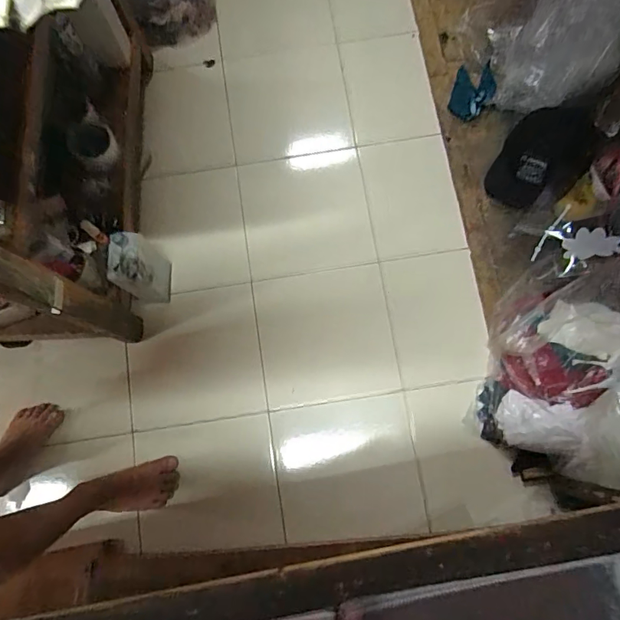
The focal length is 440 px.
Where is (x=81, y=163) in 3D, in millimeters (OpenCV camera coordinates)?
(-456, -291, 887)

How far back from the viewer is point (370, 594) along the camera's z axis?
450 mm

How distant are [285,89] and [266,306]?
2.214 ft

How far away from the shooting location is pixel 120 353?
1001 mm

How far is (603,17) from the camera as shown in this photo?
105.1 cm

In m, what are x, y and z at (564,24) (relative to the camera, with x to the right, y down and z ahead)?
(0.597, -0.670, 1.071)

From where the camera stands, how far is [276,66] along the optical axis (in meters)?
1.247

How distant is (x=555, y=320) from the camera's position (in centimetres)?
90.4

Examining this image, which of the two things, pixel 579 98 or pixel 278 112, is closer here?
pixel 579 98

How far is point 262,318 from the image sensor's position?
1011mm

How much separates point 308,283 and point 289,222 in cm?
15.8

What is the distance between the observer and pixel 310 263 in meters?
1.037

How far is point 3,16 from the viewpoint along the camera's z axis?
0.225 m

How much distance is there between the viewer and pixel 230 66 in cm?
126.7

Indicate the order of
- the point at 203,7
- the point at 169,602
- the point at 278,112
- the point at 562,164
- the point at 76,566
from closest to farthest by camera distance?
the point at 169,602
the point at 76,566
the point at 562,164
the point at 203,7
the point at 278,112

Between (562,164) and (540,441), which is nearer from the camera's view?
(540,441)

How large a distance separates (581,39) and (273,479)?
1.230m

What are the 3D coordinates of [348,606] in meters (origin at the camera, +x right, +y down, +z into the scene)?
(0.040, 0.305, 0.446)

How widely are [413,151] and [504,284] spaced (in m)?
0.405

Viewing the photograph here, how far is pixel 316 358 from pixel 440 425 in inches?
11.94

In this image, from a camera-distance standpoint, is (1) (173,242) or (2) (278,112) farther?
(2) (278,112)

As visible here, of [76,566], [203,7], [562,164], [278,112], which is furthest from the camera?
[278,112]

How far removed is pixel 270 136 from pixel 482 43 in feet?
2.104
